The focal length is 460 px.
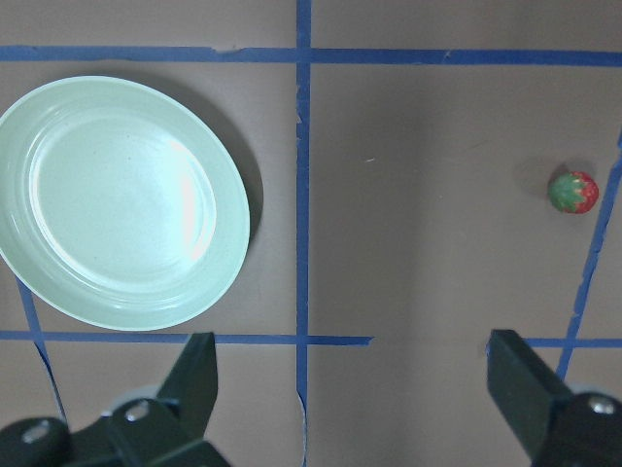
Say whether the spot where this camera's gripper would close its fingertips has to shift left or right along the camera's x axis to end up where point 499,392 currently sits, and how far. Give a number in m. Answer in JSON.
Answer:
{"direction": "right", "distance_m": 0.043}

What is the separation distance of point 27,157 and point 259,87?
177 mm

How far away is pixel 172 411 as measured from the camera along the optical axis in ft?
0.353

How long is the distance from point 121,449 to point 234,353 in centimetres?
33.1

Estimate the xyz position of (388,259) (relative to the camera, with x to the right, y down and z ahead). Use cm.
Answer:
(5.7, 2.2, 37.2)

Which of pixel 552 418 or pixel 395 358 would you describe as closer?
pixel 552 418

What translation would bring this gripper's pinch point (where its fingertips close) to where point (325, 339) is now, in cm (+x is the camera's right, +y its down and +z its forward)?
(-0.5, 5.6, 24.3)

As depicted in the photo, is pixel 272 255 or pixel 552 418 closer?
pixel 552 418

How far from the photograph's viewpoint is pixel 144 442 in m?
0.088

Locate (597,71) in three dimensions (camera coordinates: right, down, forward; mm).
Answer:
(195, -112, 315)

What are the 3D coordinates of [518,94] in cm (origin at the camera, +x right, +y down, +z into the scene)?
(14.2, -9.8, 32.1)

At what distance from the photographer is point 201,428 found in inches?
4.92

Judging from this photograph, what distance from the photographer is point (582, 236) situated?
1.191 ft

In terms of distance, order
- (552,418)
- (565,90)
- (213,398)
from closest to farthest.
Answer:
1. (552,418)
2. (213,398)
3. (565,90)

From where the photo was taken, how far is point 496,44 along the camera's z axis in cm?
30.9

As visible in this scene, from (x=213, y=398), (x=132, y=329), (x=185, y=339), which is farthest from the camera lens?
(x=185, y=339)

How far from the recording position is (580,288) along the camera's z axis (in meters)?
0.381

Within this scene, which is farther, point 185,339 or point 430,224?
point 185,339

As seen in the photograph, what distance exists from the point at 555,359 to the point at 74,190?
0.430m

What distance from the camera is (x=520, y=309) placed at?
389 mm

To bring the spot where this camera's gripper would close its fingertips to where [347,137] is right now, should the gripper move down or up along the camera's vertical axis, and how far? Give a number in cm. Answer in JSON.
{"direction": "up", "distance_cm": 10.8}

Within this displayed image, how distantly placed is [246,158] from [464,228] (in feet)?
0.586

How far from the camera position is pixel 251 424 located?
44.2cm

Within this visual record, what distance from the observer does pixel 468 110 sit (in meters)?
0.326

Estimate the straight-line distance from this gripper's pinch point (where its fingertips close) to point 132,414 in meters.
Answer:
0.081

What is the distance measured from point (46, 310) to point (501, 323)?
0.396m

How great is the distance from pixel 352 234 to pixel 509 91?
154 millimetres
